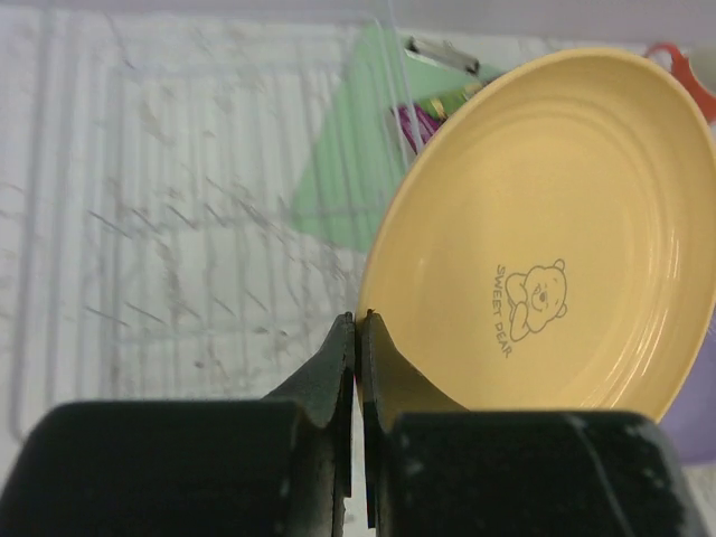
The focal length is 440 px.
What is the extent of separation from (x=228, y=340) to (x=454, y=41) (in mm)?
475

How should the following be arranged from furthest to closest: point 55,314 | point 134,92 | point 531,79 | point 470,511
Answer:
point 134,92, point 55,314, point 531,79, point 470,511

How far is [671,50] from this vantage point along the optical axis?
0.504m

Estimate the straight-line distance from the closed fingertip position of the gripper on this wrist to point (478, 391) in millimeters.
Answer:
79

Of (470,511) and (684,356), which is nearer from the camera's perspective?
(470,511)

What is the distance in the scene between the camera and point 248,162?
0.474 meters

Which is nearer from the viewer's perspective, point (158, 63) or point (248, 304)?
point (248, 304)

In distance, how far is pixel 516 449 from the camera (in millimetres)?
32

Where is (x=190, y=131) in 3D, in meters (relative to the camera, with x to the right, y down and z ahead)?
(-0.190, -0.151, 0.477)

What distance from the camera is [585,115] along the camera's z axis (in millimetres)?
179

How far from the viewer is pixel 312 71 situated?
52.7 cm

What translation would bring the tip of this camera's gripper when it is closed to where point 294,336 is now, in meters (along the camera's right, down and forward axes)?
(-0.065, 0.045, 0.272)

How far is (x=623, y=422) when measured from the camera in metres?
0.034

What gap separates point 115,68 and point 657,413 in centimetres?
58.7

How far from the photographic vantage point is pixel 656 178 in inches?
7.96

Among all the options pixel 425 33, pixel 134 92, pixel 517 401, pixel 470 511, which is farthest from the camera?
pixel 425 33

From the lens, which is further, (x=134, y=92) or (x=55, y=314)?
(x=134, y=92)

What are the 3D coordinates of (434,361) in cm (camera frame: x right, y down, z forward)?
(2.9, 3.8, 18.2)

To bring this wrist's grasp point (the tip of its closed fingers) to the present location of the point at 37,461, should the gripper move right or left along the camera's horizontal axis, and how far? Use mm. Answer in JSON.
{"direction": "left", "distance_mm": 23}

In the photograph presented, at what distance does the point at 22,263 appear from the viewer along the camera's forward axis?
1.331 feet

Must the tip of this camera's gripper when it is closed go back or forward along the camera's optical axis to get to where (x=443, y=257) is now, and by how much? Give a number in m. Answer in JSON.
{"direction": "forward", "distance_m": 0.026}

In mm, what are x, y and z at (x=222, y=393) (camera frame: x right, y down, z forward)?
(-129, 112, 395)

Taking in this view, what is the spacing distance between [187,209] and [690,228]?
0.415m

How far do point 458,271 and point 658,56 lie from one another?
2.083 feet

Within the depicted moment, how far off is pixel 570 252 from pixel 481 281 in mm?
50

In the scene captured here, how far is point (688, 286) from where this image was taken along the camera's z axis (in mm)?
220

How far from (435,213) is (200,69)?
0.454 meters
